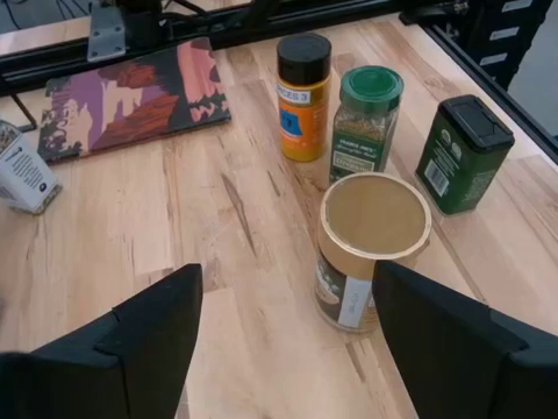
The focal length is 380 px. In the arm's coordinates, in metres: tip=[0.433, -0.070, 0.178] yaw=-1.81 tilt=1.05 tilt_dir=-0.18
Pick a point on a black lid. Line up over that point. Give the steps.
Black lid: pixel (303, 50)
Spot straight below the gripper: (302, 417)
Error right in the picture: about 0.020 m
Error up in the picture: about 0.234 m
Picture right, in the arm's axes = (cos(yaw), sin(yaw)) = (cos(-1.81), sin(-1.81)) = (-0.237, -0.972)
Picture up, in the arm's axes = (-sin(yaw), cos(yaw)) = (0.972, -0.237)
Move = error right * picture right + error up * picture up = 0.020 * (-0.237, -0.972) + 0.234 * (0.972, -0.237) = (0.223, -0.075) m
Goal = tip + move = (0.433, -0.070) + (0.223, -0.075) = (0.656, -0.145) m
Distance to move = sqrt(0.223^2 + (-0.075)^2) = 0.235 m
Lined up before moving (within 0.02 m)? 0.235 >= 0.02, so no
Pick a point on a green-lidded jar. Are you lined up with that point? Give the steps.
Green-lidded jar: pixel (365, 118)
Spot straight below the gripper: (302, 417)
Error right in the picture: about 0.060 m
Error up in the picture: about 0.175 m
Picture right, in the arm's axes = (cos(yaw), sin(yaw)) = (cos(-1.81), sin(-1.81)) = (-0.237, -0.972)
Picture up, in the arm's axes = (-sin(yaw), cos(yaw)) = (0.972, -0.237)
Move = error right * picture right + error up * picture up = 0.060 * (-0.237, -0.972) + 0.175 * (0.972, -0.237) = (0.156, -0.100) m
Goal = tip + move = (0.433, -0.070) + (0.156, -0.100) = (0.589, -0.170) m
Distance to move = sqrt(0.156^2 + (-0.100)^2) = 0.185 m
Lined up (within 0.02 m)? 0.185 >= 0.02, so no
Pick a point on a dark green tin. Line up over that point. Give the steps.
Dark green tin: pixel (471, 139)
Spot straight below the gripper: (302, 417)
Error right in the picture: about 0.132 m
Error up in the picture: about 0.156 m
Picture right, in the arm's axes = (cos(yaw), sin(yaw)) = (cos(-1.81), sin(-1.81)) = (-0.237, -0.972)
Picture up, in the arm's axes = (-sin(yaw), cos(yaw)) = (0.972, -0.237)
Move = error right * picture right + error up * picture up = 0.132 * (-0.237, -0.972) + 0.156 * (0.972, -0.237) = (0.120, -0.165) m
Goal = tip + move = (0.433, -0.070) + (0.120, -0.165) = (0.553, -0.235) m
Distance to move = sqrt(0.120^2 + (-0.165)^2) = 0.204 m
Lined up before moving (within 0.02 m)? 0.204 >= 0.02, so no
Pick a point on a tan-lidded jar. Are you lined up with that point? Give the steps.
Tan-lidded jar: pixel (376, 215)
Spot straight below the gripper: (302, 417)
Error right in the picture: about 0.048 m
Error up in the picture: about 0.080 m
Picture right, in the arm's axes = (cos(yaw), sin(yaw)) = (cos(-1.81), sin(-1.81)) = (-0.237, -0.972)
Picture up, in the arm's axes = (-sin(yaw), cos(yaw)) = (0.972, -0.237)
Move = error right * picture right + error up * picture up = 0.048 * (-0.237, -0.972) + 0.080 * (0.972, -0.237) = (0.066, -0.066) m
Goal = tip + move = (0.433, -0.070) + (0.066, -0.066) = (0.499, -0.136) m
Distance to move = sqrt(0.066^2 + (-0.066)^2) = 0.093 m
Lined up (within 0.02 m)? 0.093 >= 0.02, so no
